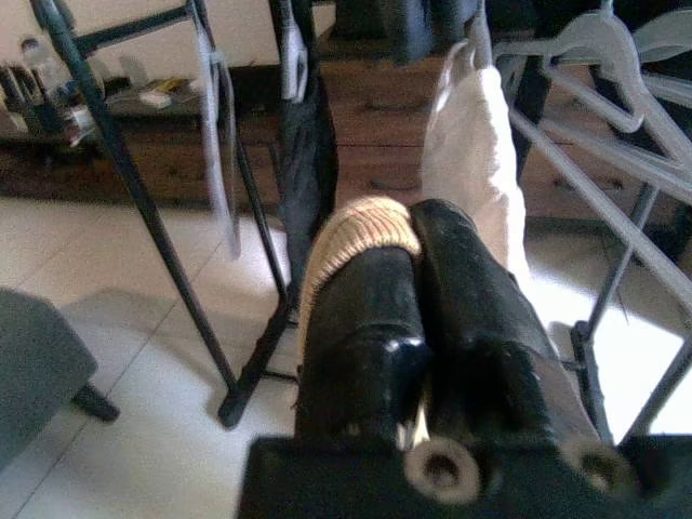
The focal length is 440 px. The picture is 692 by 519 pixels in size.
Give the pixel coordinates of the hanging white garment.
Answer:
(476,162)

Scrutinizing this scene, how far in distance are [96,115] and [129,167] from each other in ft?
0.259

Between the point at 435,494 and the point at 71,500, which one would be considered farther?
the point at 71,500

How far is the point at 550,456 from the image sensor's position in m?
0.057

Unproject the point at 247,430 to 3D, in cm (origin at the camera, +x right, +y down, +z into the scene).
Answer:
(-19.6, 35.5, 86.3)

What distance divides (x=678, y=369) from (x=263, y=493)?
701mm

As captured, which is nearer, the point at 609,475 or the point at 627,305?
the point at 609,475

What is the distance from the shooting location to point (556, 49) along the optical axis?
0.403 m

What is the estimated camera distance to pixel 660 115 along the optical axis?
32.7 cm

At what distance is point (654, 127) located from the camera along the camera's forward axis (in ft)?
1.085

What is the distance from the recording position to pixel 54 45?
48.5 centimetres

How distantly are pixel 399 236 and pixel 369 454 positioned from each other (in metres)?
0.033

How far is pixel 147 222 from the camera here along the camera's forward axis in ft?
2.107

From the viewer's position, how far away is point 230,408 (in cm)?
84.3

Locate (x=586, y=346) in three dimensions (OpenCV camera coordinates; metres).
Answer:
(0.505, 0.194, 0.896)

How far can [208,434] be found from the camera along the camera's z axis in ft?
2.838

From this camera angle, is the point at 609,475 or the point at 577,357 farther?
the point at 577,357

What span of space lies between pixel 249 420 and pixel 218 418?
6.5cm
